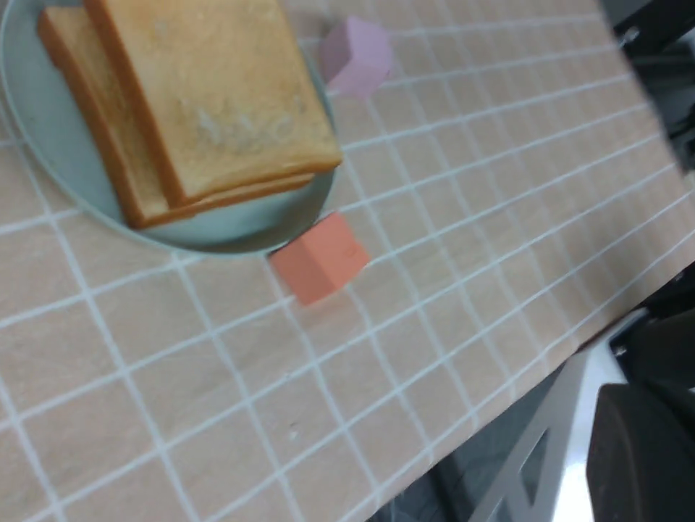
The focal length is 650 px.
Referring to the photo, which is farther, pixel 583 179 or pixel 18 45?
pixel 583 179

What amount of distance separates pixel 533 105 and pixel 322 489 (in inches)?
17.20

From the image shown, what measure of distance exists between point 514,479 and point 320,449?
0.252 m

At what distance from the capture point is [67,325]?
29.7 centimetres

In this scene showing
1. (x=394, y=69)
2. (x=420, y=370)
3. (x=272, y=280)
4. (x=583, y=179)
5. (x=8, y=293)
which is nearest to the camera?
(x=8, y=293)

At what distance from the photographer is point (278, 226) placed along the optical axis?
1.251 ft

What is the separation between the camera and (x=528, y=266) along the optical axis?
52.9 centimetres

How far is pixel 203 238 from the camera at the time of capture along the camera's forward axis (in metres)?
0.353

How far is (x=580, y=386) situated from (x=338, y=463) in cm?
26.5

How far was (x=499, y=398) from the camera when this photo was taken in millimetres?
452

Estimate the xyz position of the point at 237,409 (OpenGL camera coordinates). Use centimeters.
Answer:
(-5.5, -7.4, -33.0)

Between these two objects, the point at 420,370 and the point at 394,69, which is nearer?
the point at 420,370

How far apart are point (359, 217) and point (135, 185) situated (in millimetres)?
156

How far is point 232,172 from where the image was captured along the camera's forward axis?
0.330m

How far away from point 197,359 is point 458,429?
181 mm

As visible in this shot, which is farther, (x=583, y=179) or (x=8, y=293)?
(x=583, y=179)

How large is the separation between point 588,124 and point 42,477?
0.610 meters

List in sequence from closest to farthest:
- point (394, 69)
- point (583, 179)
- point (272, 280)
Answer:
point (272, 280), point (394, 69), point (583, 179)

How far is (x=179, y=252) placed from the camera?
0.343m

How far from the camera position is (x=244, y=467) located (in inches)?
12.65

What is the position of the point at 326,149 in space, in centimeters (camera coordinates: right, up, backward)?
(-1.2, 6.5, -38.4)

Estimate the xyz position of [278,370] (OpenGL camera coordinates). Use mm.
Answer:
(-37, -59, -353)

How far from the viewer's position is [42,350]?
0.288 metres
